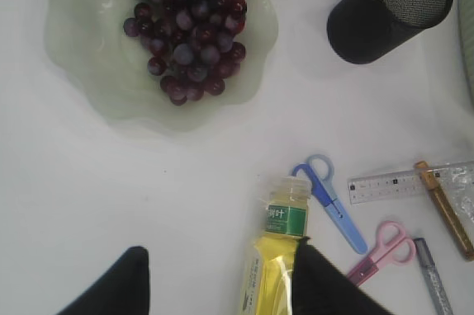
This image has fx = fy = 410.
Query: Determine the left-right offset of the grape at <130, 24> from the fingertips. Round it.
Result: left 0.09m
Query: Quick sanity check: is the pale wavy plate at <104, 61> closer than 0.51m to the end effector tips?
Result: yes
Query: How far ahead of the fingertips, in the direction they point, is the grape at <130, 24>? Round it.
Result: roughly 0.34m
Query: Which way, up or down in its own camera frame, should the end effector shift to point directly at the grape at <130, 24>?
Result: up
